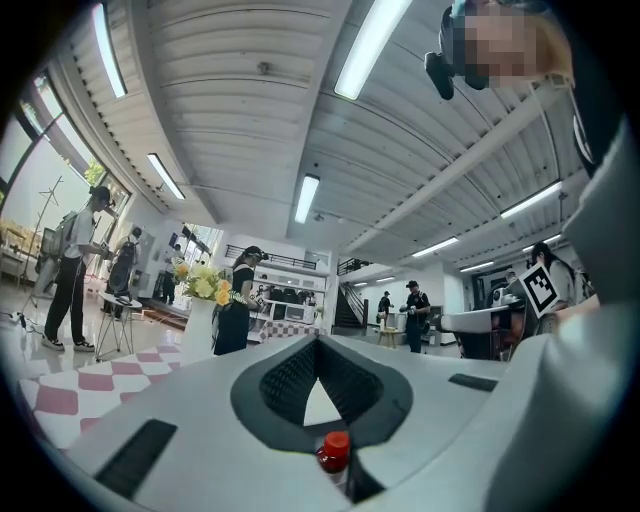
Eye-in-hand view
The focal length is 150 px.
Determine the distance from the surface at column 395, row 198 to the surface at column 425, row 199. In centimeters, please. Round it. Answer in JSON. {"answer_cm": 52}
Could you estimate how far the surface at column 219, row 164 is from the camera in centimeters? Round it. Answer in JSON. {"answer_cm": 200}
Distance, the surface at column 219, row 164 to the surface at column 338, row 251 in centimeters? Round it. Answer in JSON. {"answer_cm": 354}
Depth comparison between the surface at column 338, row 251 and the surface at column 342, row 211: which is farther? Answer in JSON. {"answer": "surface at column 338, row 251"}
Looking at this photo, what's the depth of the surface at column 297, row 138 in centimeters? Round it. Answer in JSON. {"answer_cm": 142}
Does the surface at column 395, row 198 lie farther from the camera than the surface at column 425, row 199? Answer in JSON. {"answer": true}
